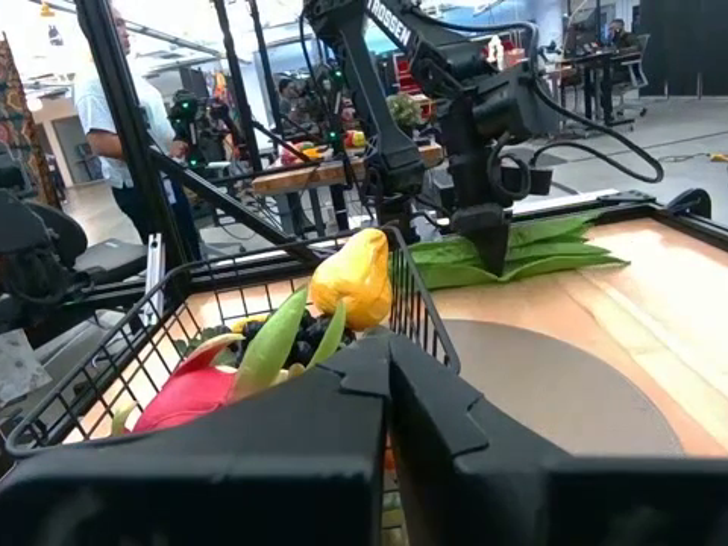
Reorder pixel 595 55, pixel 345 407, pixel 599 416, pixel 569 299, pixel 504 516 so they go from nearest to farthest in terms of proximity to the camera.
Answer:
pixel 504 516, pixel 345 407, pixel 599 416, pixel 569 299, pixel 595 55

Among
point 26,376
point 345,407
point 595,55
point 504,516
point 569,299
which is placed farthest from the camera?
point 595,55

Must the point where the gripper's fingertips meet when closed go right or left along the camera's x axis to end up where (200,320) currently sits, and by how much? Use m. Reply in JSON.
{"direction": "left", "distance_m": 0.233}

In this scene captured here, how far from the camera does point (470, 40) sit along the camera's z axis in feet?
1.93

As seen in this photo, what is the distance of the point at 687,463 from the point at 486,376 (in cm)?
39.3

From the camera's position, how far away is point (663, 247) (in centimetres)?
62.9

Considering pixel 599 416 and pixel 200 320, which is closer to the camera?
pixel 599 416

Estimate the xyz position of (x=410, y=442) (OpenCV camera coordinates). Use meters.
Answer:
(0.008, 0.028, 0.082)

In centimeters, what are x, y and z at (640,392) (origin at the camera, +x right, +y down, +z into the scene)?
(20.1, 8.7, 36.4)

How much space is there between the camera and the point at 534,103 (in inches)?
21.34

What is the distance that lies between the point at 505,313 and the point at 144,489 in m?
0.53

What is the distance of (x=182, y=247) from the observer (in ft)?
2.57

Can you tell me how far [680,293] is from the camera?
1.675 feet

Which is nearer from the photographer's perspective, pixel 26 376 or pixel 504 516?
pixel 504 516

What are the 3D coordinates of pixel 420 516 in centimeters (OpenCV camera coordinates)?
(0.9, 3.9, 7.8)

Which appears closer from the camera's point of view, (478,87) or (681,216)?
(478,87)

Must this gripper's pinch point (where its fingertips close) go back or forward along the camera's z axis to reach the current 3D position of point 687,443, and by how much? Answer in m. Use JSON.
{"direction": "forward", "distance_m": 0.201}

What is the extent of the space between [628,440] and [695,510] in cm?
32.9

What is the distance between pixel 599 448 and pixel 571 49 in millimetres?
5441

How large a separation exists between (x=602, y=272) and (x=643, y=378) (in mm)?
236

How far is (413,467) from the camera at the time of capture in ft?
0.27

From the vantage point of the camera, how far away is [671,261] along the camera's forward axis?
23.08 inches

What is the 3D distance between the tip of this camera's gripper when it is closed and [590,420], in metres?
0.28

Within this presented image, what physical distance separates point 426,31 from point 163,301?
51.5 centimetres

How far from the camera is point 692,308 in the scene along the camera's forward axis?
1.566ft

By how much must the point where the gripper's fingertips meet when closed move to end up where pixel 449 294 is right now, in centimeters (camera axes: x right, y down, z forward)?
(9.9, 0.8, 49.9)

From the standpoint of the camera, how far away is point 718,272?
540 mm
